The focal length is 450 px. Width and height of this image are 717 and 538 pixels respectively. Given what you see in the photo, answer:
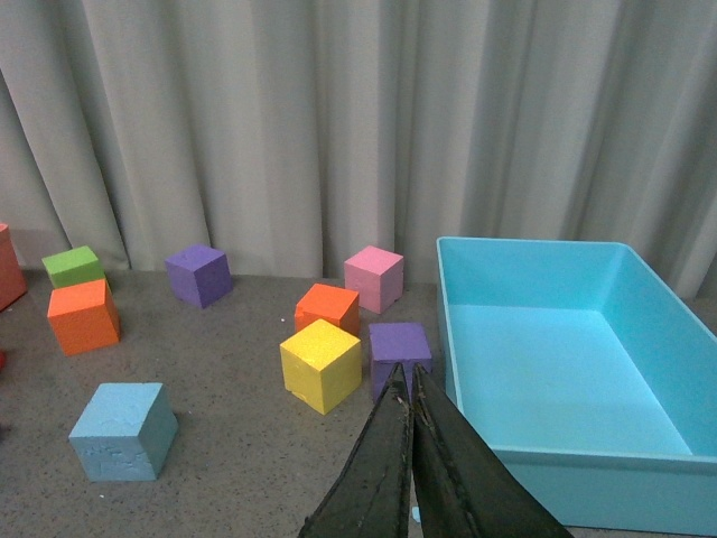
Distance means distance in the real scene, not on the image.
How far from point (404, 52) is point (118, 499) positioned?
1.876ft

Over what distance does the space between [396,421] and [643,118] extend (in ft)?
2.18

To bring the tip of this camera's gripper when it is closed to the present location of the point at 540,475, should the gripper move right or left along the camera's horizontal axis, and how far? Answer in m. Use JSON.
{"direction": "right", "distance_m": 0.121}

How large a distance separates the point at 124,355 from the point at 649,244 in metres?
0.73

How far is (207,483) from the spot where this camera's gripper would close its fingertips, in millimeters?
359

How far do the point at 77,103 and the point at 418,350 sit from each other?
1.830ft

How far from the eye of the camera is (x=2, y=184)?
0.65 meters

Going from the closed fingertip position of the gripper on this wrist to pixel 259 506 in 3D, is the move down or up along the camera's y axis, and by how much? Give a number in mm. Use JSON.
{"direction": "down", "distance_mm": 172}

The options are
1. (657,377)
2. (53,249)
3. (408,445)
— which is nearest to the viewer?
(408,445)

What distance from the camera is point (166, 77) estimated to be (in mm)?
557

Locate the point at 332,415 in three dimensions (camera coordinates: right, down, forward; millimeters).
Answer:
(-27, 143, 454)

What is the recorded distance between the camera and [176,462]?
40.8 cm

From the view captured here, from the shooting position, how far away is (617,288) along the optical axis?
1.867 ft

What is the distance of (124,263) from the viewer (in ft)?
2.37

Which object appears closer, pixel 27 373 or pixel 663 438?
pixel 663 438

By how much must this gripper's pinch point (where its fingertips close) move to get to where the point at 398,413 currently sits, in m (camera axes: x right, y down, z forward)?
(-0.001, 0.003, -0.020)

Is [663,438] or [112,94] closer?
[663,438]

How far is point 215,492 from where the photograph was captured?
1.252ft

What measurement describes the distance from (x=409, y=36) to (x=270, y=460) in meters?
0.51

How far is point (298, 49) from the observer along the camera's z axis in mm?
546

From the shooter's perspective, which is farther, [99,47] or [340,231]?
[340,231]

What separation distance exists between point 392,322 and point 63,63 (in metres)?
0.54

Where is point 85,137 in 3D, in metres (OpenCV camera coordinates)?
(-0.382, -0.192, 0.618)

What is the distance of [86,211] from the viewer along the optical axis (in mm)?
657

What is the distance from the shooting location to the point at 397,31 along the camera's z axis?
0.53 metres

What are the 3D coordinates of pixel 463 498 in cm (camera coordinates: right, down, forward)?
(1.5, 3.2, 6.3)

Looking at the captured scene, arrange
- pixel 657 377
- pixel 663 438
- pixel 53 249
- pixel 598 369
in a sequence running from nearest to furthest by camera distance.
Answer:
pixel 663 438
pixel 657 377
pixel 598 369
pixel 53 249
